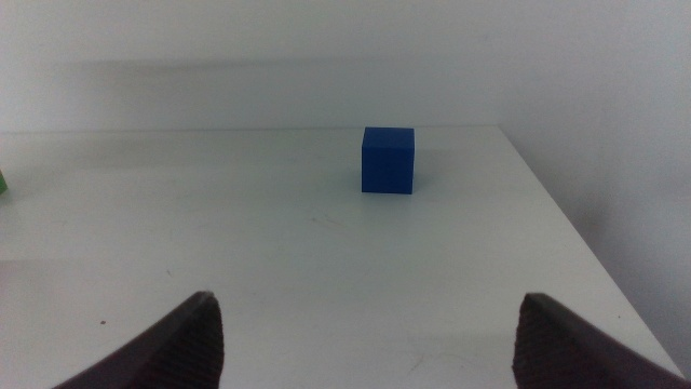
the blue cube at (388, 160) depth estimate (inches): 18.4
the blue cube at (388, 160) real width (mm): 49
